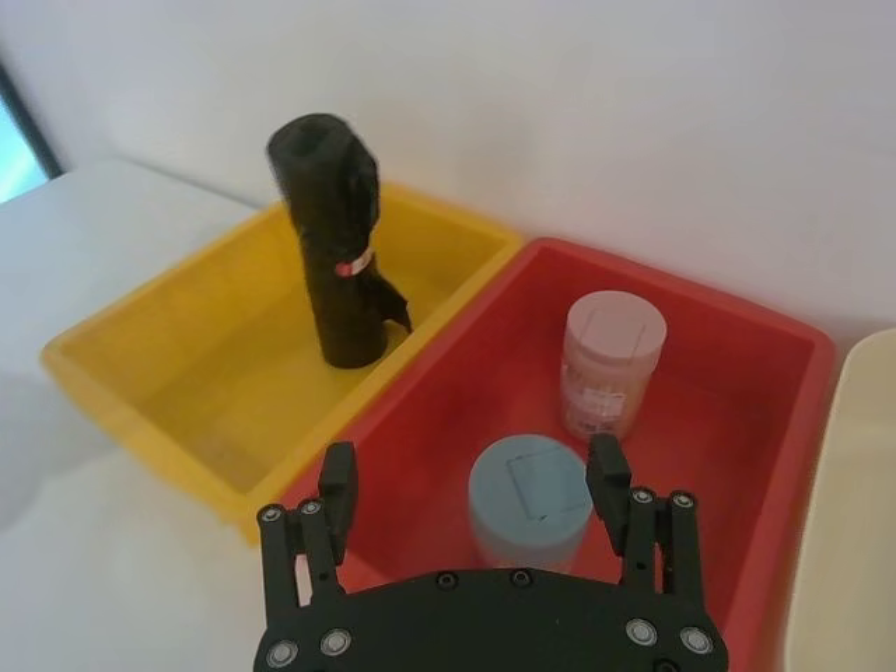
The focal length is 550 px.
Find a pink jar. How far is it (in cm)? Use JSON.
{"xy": [609, 352], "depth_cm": 26.9}
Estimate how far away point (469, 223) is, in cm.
37.8
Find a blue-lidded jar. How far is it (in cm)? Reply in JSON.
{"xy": [531, 507], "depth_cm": 21.0}
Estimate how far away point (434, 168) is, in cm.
39.6
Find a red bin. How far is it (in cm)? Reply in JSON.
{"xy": [756, 408], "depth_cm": 32.8}
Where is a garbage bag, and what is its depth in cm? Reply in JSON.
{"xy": [331, 210], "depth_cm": 27.9}
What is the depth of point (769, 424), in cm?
31.1
